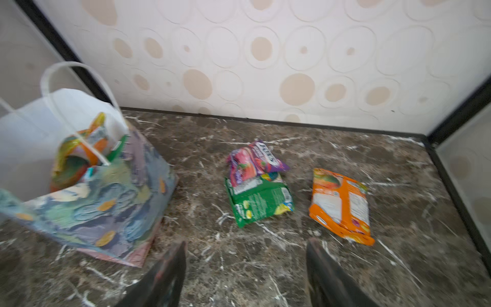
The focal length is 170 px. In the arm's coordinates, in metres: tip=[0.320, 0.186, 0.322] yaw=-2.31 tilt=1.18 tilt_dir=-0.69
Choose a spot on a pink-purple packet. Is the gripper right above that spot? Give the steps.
Pink-purple packet: at (252, 162)
Where the gripper would land: (260, 292)
Offset right in the image ≈ -0.001 m
Offset up in the image ≈ 0.248 m
Image right, in the arm's axes = (cos(yaw), sin(yaw)) = (cos(-2.31), sin(-2.31)) = (-0.674, -0.739)
Image up, in the arm's axes = (-sin(yaw), cos(yaw)) = (0.739, -0.674)
Move = offset right * image right + offset up * image up = -0.001 * (-0.674, -0.739) + 0.248 * (0.739, -0.674) = (0.184, -0.166) m
Goal = tip + move = (0.320, 0.186) + (0.184, -0.166) = (0.504, 0.020) m
Distance to move = sqrt(0.184^2 + (-0.166)^2) = 0.248 m
Lined up (within 0.02 m)? 0.248 >= 0.02, so no
